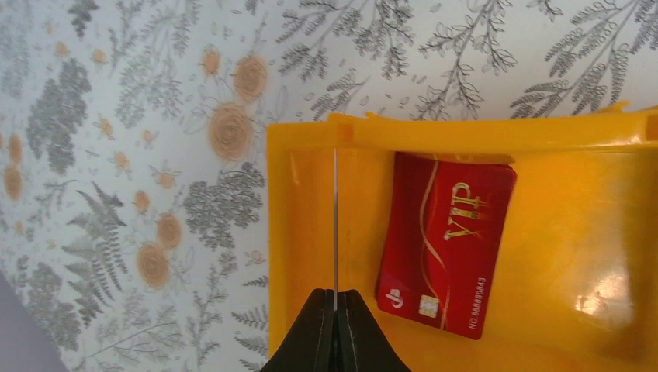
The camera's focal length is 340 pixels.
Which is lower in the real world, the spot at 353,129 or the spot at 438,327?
the spot at 438,327

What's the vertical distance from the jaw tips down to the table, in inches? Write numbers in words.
four inches

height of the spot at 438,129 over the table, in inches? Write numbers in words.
three inches

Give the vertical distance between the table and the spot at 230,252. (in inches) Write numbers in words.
zero inches

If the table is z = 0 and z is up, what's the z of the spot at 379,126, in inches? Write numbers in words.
three inches

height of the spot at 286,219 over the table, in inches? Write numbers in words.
three inches

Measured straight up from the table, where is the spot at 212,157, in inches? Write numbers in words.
zero inches

